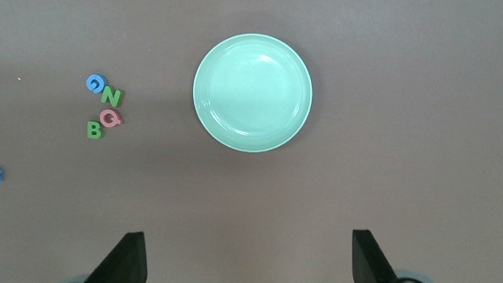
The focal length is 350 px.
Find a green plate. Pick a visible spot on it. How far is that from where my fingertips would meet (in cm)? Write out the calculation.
Where the fingertips would meet: pixel (249, 237), depth: about 16.4 cm
Green plate: pixel (252, 92), depth: about 60.5 cm
Forward = object depth - fingertip depth = 60.5 - 16.4 = 44.1 cm
Right of the fingertips: about -2.3 cm
Down from the fingertips: about -9.0 cm
Total distance = sqrt(forward^2 + right^2 + down^2) = sqrt(44.1^2 + (-2.3)^2 + (-9.0)^2) = 45.1 cm
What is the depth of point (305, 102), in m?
0.590
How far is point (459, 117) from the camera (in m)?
0.599
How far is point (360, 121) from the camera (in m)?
0.608
